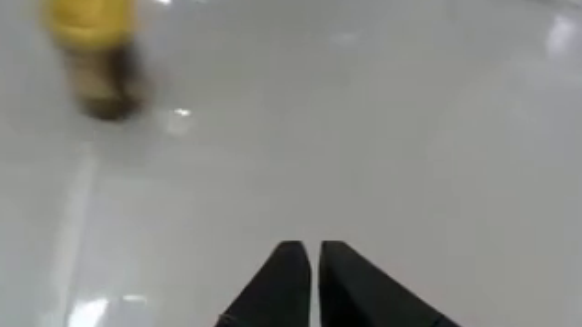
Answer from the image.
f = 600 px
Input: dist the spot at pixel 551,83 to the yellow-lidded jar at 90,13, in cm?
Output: They're about 34.1cm apart.
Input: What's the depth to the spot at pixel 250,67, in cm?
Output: Depth: 42.9cm.
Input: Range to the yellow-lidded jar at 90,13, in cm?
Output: Around 30.2cm.
